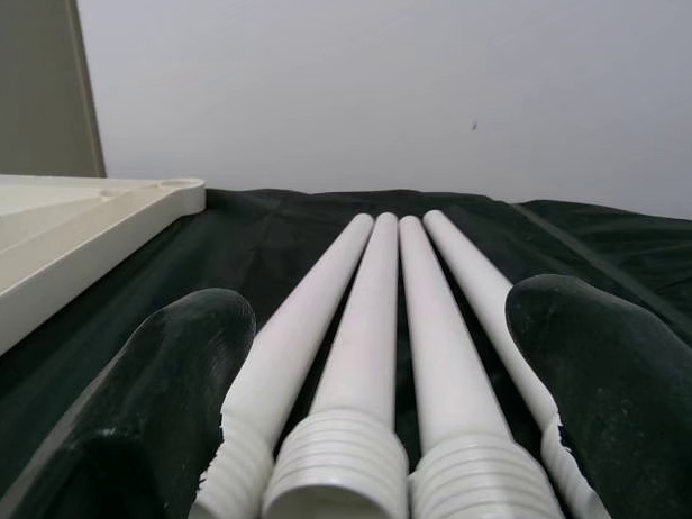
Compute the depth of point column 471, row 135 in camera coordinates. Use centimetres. 66.4
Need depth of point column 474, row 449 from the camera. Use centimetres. 13.1
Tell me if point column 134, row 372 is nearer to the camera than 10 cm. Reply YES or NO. YES
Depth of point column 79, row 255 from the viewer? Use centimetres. 29.5
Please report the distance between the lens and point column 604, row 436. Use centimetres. 6.9
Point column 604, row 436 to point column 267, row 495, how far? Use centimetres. 9.1
